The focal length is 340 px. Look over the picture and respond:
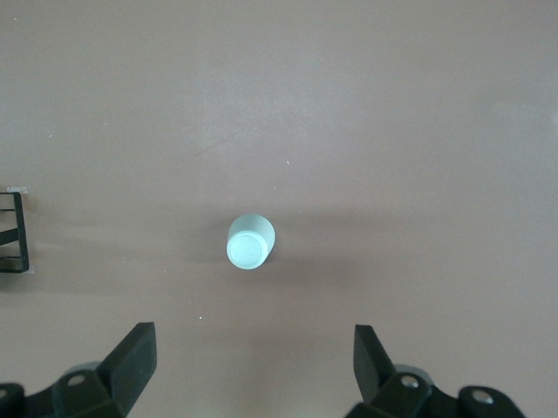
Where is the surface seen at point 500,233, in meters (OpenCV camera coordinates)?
(0.358, 0.038, 0.547)

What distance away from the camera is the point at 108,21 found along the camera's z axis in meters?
0.49

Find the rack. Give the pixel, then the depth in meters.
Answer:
(13, 231), 0.521 meters

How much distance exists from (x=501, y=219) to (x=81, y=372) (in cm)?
60.5

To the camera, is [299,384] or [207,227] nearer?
[207,227]

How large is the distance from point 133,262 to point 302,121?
1.171 ft

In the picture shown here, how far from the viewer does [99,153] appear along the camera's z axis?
1.722 ft

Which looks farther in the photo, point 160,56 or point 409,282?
point 409,282

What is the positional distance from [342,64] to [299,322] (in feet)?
1.38

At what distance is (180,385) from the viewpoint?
0.59 metres

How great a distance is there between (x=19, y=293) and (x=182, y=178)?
0.34 metres

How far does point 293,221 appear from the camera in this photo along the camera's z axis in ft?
1.78

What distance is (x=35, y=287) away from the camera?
0.56m

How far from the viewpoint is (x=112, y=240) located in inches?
21.59

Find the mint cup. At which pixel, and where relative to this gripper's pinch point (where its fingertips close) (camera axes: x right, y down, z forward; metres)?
(249, 244), offset (-0.032, -0.013, 0.299)

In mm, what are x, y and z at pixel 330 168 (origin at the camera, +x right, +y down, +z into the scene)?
(76, -66, 529)

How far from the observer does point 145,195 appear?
1.759ft

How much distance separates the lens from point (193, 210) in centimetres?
54.0

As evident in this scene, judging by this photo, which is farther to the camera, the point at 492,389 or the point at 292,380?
the point at 292,380
